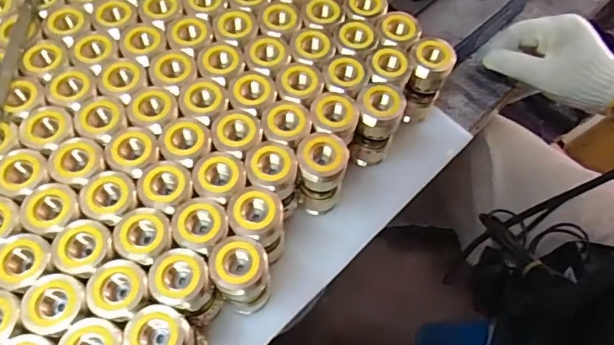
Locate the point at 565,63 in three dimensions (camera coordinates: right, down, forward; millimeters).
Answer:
(261, -110, 481)

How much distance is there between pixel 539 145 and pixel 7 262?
0.61 m

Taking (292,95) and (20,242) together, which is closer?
(20,242)

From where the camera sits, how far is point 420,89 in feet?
1.50

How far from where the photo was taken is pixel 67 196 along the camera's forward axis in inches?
14.74

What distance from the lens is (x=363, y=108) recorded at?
0.42 metres

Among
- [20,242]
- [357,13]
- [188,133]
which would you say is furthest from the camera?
[357,13]

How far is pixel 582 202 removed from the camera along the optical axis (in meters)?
0.59

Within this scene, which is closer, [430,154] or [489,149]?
[430,154]

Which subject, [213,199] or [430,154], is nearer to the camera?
[213,199]

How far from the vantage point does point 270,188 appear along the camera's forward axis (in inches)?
15.01

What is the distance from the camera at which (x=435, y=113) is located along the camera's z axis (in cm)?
51.4

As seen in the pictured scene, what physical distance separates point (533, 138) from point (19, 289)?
608 mm

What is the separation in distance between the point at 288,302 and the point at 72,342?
170mm

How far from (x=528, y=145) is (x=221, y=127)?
434 millimetres

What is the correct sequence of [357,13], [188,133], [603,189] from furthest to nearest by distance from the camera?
1. [603,189]
2. [357,13]
3. [188,133]

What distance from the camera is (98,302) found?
1.098 ft

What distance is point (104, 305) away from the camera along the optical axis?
33.5cm

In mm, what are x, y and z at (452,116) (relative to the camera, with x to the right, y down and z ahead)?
(158, -60, 521)

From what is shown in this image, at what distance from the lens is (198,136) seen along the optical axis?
0.40m

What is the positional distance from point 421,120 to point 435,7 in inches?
4.98

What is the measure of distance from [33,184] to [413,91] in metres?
0.34

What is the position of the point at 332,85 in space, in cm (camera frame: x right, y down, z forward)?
(2.2, -7.5, 41.9)
